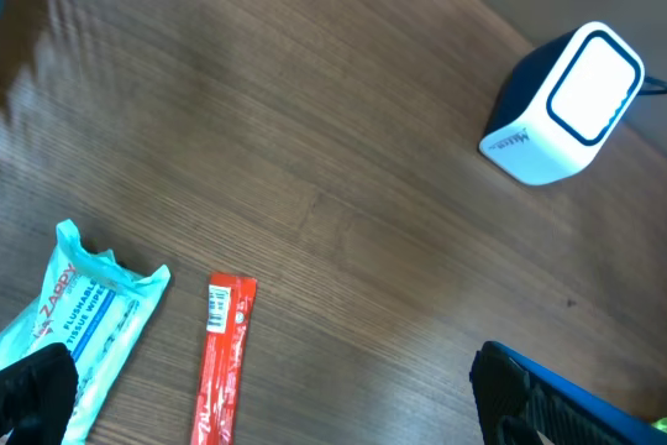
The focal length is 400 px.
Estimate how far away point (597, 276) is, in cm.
44.3
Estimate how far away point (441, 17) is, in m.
0.404
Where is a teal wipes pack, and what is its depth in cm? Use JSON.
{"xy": [90, 310], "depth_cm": 24.1}
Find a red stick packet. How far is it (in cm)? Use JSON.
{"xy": [232, 289], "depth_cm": 29.6}
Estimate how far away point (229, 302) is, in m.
0.293
